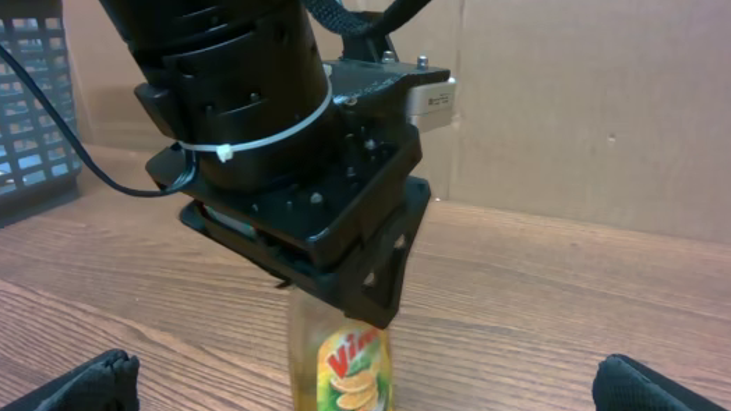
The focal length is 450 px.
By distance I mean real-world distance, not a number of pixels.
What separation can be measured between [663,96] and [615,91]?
49 millimetres

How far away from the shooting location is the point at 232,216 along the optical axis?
166 millimetres

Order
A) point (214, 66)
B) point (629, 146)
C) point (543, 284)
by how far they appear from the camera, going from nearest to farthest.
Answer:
point (214, 66)
point (543, 284)
point (629, 146)

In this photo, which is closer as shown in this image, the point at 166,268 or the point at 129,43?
the point at 129,43

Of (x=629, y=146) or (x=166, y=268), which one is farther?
(x=629, y=146)

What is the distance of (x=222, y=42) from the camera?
127 millimetres

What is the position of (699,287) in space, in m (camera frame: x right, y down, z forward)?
(0.340, 0.084, 0.444)

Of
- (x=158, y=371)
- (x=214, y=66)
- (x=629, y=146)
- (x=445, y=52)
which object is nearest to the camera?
(x=214, y=66)

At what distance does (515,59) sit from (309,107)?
467 mm

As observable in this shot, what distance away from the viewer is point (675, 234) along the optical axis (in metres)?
0.54

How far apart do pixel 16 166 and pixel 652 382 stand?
69.6 centimetres

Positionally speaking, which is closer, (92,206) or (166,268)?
(166,268)

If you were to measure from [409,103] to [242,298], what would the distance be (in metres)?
0.30

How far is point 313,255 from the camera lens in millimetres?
145

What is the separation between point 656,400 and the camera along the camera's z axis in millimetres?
72

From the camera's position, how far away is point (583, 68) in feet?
1.70

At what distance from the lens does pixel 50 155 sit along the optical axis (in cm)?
60.7

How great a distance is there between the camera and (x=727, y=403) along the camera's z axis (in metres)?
0.31

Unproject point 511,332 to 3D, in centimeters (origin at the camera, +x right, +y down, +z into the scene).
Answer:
(12.7, 11.0, 38.7)

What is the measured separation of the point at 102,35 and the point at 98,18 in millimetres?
28

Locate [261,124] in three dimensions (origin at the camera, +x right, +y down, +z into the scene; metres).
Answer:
(-0.033, -0.025, 0.143)

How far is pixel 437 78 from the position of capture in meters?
0.22

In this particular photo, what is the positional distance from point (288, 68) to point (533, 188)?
51.8 centimetres
